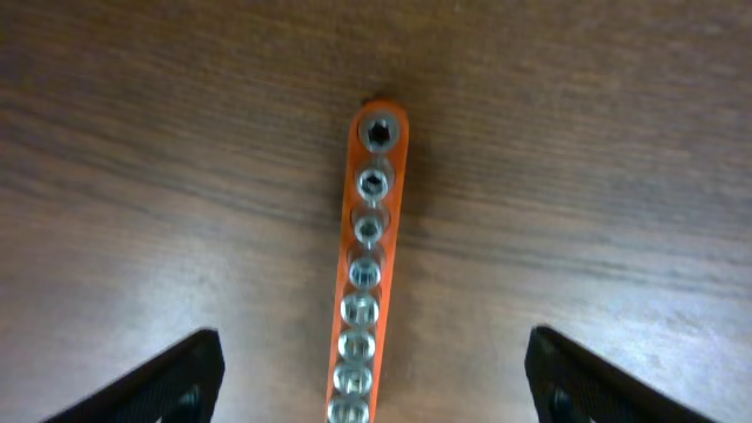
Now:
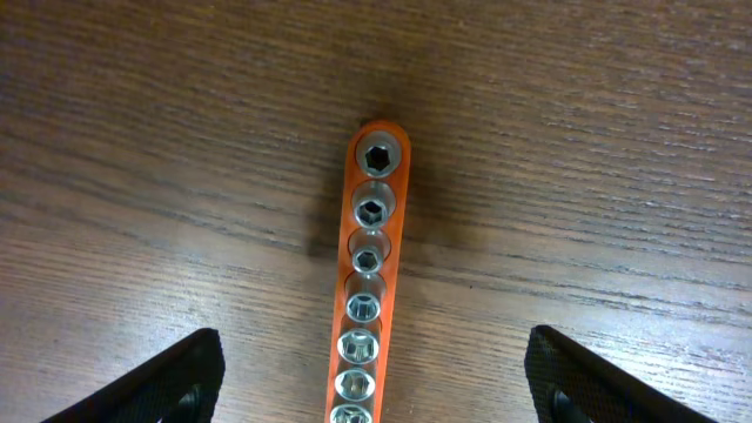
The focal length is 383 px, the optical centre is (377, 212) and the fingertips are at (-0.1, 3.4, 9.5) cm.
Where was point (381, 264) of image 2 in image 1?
[381, 234]
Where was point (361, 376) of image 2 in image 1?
[362, 340]
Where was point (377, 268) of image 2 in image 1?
[378, 238]
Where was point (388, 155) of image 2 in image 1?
[388, 131]
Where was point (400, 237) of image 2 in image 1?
[399, 209]
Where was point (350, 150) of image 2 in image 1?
[353, 127]
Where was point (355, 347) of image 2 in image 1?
[356, 313]
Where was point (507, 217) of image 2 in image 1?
[500, 193]
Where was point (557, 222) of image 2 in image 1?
[547, 197]
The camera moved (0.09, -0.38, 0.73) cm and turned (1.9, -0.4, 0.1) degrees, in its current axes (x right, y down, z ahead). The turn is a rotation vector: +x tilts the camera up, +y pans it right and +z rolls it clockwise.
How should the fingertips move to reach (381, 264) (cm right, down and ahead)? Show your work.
Same point in image 1: (381, 234)
Lens distortion: small
With the camera's turn undone = (381, 234) rotated by (-1.9, 0.4, -0.1) degrees = (384, 247)
Parallax in y = 247 - 264 = -17 px
Pixels from centre = 247 - 212 = 35 px
Depth = (focal length * move down - pixels from centre * move ahead) / parallax = (383 * (-0.38) - 35 * 0.73) / (-17) = (-145.54 - 25.55) / (-17) = -171.09 / (-17) = 10.1 cm
Right of the camera = (x - centre x) * depth / focal length = (381 - 377) * 10.1 / 383 = 0.1 cm
Down from the camera = (y - centre y) * depth / focal length = (264 - 212) * 10.1 / 383 = 1.4 cm
Offset = (right, down, depth) - fingertips = (0.1, 1.4, 10.1) - (-0.1, 3.4, 9.5) = (0.2, -2.0, 0.6) cm
Would the fingertips close on that exact spot? maybe
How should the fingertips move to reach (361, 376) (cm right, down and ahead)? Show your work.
Same point in image 1: (362, 340)
Lens distortion: small
With the camera's turn undone = (362, 340) rotated by (-1.9, 0.4, -0.1) degrees = (365, 354)
Parallax in y = 354 - 376 = -22 px
Pixels from centre = 354 - 212 = 142 px
Depth = (focal length * move down - pixels from centre * move ahead) / parallax = (383 * (-0.38) - 142 * 0.73) / (-22) = (-145.54 - 103.66) / (-22) = -249.2 / (-22) = 11.3 cm
Right of the camera = (x - centre x) * depth / focal length = (361 - 377) * 11.3 / 383 = -0.5 cm
Down from the camera = (y - centre y) * depth / focal length = (376 - 212) * 11.3 / 383 = 4.8 cm
Offset = (right, down, depth) - fingertips = (-0.5, 4.8, 11.3) - (-0.1, 3.4, 9.5) = (-0.4, 1.4, 1.8) cm
Would the fingertips close on that exact spot? no
